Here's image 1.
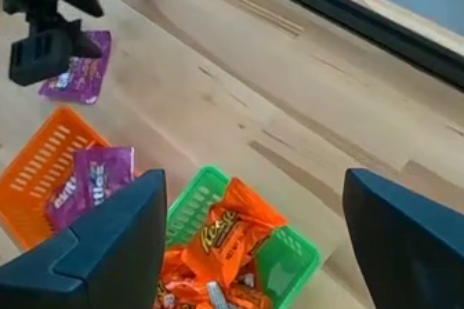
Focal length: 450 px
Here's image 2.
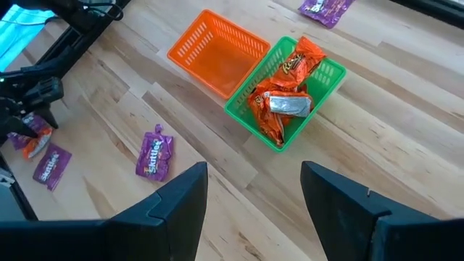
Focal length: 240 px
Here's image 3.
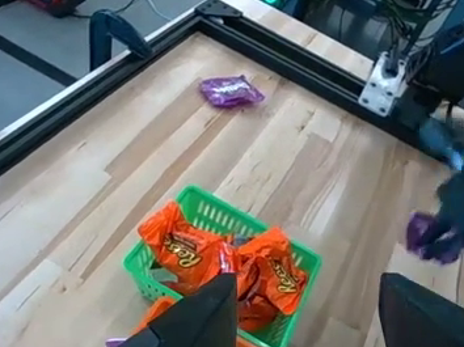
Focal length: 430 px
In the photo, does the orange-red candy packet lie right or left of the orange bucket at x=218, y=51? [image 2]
Right

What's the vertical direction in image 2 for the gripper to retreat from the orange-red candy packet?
Down

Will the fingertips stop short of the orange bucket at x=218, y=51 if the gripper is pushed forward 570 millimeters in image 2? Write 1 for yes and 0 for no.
0

